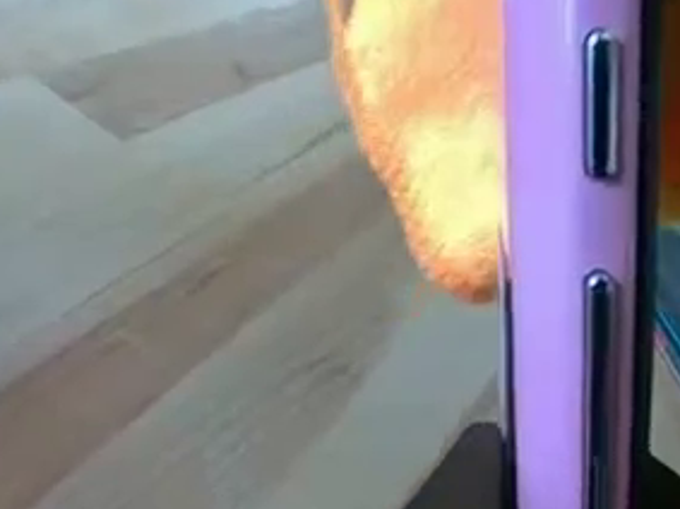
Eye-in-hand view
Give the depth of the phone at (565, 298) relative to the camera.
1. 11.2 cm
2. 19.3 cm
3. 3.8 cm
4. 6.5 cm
4. 6.5 cm
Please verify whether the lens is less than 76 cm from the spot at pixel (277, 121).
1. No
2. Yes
2. Yes
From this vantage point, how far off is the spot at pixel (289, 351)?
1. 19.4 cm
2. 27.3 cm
2. 27.3 cm
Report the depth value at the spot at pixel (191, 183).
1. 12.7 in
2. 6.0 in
1. 12.7 in
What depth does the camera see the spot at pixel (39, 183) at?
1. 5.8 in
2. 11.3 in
2. 11.3 in
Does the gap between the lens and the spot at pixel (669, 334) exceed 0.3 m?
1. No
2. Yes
2. Yes
